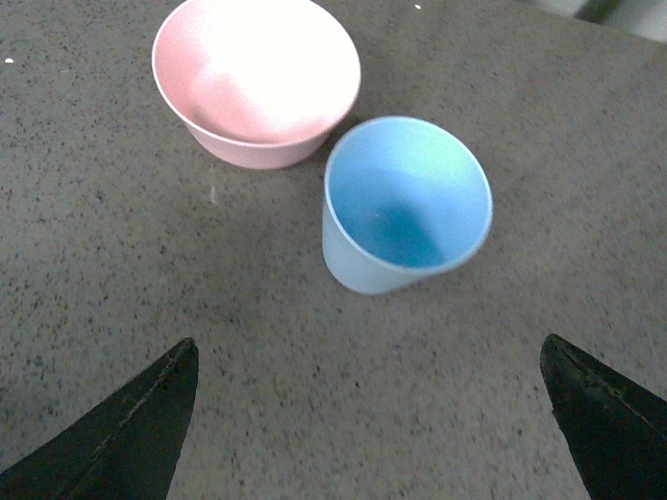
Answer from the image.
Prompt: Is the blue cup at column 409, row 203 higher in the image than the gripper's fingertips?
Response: Yes

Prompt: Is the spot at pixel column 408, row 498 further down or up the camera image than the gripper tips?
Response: Down

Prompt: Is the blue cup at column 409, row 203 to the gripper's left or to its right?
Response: Right

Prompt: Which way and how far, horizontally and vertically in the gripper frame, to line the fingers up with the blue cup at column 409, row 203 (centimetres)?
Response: Right: 3.5 cm, down: 2.4 cm

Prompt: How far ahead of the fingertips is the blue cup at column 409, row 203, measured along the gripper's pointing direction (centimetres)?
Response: 14.6 cm

